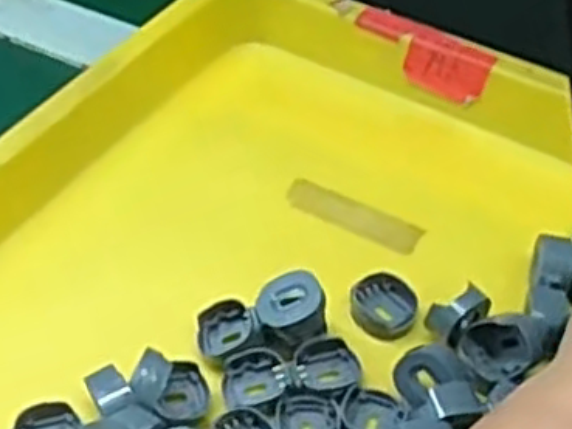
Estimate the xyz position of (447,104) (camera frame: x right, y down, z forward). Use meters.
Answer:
(0.084, -0.057, 0.521)

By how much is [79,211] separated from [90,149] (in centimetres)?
3.1

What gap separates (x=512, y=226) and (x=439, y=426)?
0.470ft

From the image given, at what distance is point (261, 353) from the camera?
399 millimetres

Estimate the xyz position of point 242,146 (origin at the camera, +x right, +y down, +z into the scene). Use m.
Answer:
(-0.022, -0.034, 0.488)

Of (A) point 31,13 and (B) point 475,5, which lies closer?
(A) point 31,13

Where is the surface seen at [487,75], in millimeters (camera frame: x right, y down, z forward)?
(102, -71, 510)

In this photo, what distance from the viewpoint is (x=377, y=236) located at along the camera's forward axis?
461 mm

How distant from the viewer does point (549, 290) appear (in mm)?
419

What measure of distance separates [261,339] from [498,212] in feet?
0.491

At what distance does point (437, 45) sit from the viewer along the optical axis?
0.517 m

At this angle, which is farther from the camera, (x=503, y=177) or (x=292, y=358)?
(x=503, y=177)

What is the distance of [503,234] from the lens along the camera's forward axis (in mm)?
476

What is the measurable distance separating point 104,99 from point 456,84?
183 mm

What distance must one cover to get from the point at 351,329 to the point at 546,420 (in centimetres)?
14.8

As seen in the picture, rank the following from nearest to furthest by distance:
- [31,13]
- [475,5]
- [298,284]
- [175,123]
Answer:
[298,284]
[175,123]
[31,13]
[475,5]

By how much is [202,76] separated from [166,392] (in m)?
0.188

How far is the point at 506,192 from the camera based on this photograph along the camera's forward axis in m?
0.491

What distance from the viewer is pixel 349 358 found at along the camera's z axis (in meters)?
0.405

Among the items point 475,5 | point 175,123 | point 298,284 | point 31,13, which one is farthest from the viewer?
point 475,5

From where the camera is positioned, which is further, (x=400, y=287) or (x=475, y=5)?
(x=475, y=5)

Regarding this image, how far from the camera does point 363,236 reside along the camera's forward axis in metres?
0.463

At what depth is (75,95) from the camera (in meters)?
0.481
